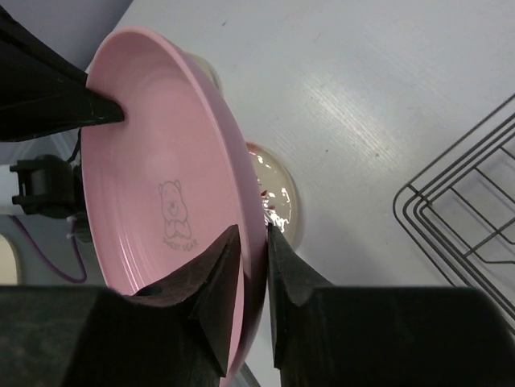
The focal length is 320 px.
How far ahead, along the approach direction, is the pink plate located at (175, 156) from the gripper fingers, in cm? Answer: 6.0 cm.
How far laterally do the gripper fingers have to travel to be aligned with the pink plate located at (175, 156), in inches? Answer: Left 1.9 in.
